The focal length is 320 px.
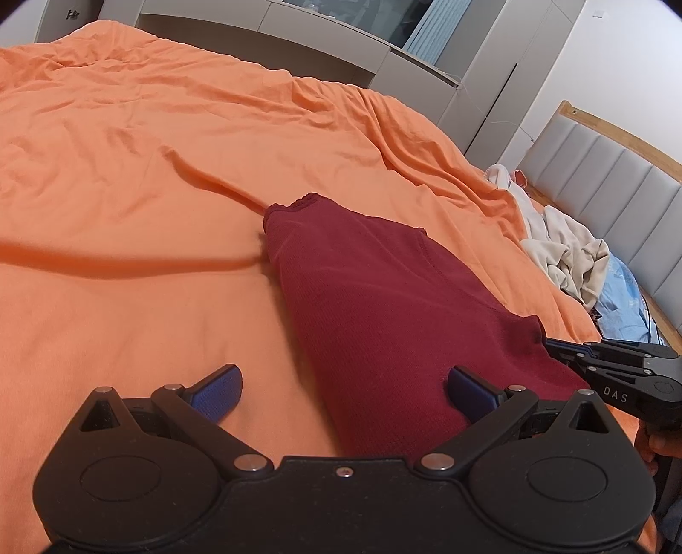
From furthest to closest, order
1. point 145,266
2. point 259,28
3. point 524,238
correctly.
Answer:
point 259,28 → point 524,238 → point 145,266

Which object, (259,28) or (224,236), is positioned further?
(259,28)

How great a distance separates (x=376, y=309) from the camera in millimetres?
174

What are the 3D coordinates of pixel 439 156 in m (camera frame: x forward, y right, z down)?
(0.777, 0.253, -0.370)

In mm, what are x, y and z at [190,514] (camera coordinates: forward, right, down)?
(41, -27, 39)

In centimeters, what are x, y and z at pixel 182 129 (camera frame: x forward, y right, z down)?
(39.9, -25.2, -25.4)

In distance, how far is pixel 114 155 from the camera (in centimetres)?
28.1

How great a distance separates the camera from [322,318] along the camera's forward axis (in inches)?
6.80

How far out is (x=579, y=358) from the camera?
0.661 ft

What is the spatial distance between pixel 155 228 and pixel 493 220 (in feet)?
2.625

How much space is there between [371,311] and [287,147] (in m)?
0.445

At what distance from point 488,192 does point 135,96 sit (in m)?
0.910

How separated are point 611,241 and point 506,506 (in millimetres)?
1325

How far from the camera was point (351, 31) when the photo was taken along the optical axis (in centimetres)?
123.8

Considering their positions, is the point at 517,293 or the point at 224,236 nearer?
the point at 224,236

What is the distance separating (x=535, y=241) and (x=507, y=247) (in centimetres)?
16.7

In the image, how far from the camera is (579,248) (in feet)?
2.093

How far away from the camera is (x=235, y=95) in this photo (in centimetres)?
61.9

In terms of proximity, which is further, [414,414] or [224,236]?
[224,236]

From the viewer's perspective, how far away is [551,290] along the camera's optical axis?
49.0 centimetres

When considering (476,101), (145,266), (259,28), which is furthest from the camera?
(476,101)

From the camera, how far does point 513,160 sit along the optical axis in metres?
1.761

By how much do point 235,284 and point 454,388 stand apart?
16.2 cm
